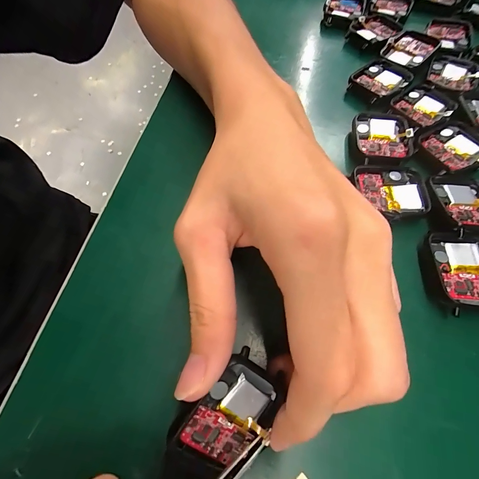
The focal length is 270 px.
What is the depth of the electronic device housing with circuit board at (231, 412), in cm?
10.8
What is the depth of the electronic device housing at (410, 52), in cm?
22.8
